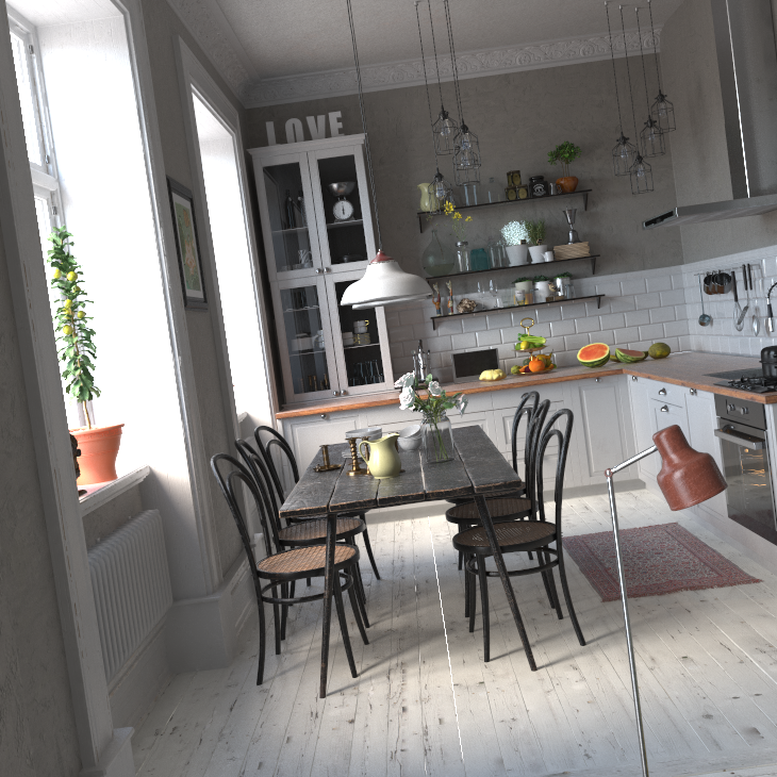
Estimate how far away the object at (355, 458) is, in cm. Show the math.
Endpoints: (353, 436), (354, 475)
True size ~ 17.2 cm
Apparent size = sqrt((354 - 353)**2 + (475 - 436)**2) = 39 px
Focal length ~ 940 px
Depth = focal length * true size / apparent size = 940 * 17.2 / 39 = 414.6 cm
